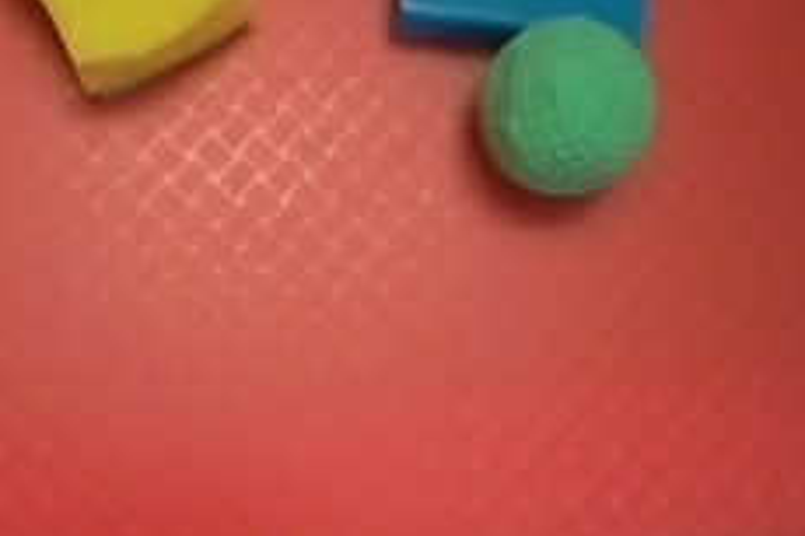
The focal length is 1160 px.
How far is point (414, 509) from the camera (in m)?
0.283
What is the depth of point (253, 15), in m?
0.290
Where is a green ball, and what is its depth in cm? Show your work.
Position in the image: (565, 113)
Edge pixels: (481, 106), (656, 106)
Span in the image = 656 - 481 = 175 px
Physical span ~ 3.9 cm
Depth = focal length * physical span / span in the image = 1160 * 3.9 / 175 = 25.9 cm
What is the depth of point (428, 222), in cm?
28.8
